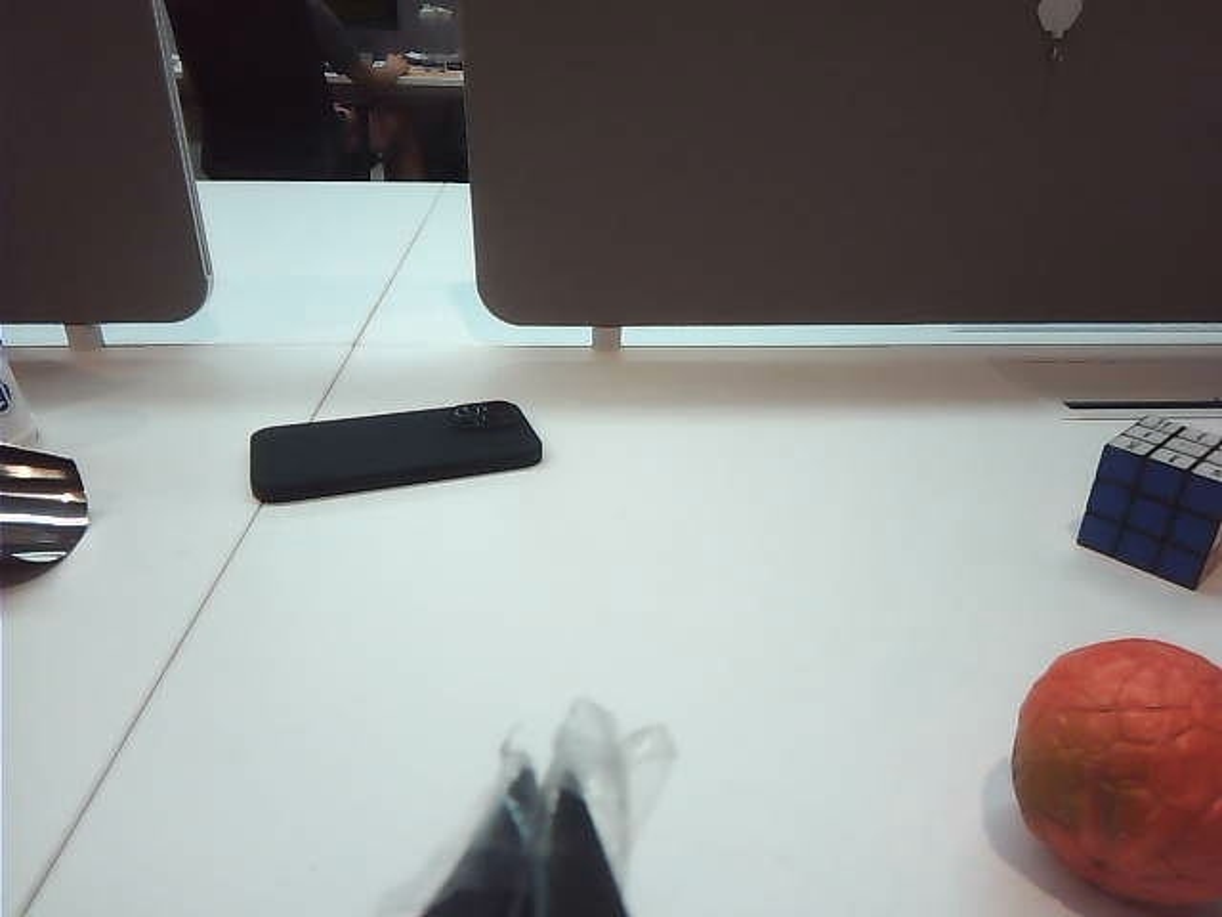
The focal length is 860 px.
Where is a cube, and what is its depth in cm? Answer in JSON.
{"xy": [1156, 497], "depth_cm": 41.8}
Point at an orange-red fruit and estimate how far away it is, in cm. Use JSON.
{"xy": [1125, 770], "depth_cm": 23.9}
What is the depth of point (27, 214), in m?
0.61
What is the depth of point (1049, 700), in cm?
26.3
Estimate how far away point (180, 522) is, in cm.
45.3
